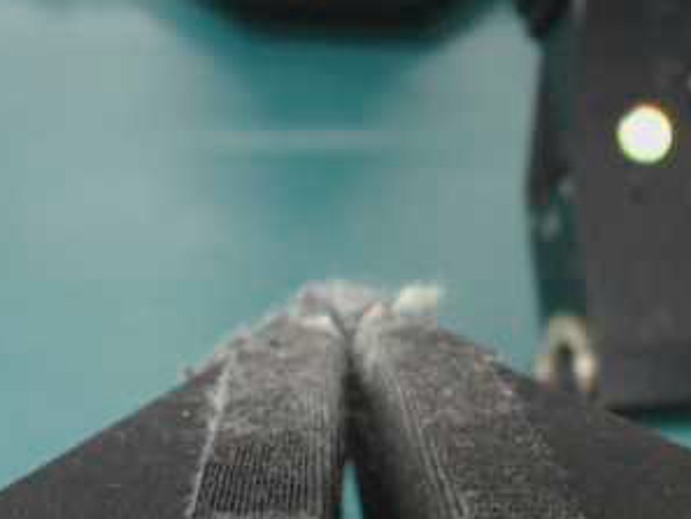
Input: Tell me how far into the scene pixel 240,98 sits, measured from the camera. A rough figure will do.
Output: roughly 673mm
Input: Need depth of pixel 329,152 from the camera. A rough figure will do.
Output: roughly 649mm
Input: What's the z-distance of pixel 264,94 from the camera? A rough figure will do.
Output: roughly 678mm
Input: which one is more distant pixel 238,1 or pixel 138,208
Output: pixel 238,1
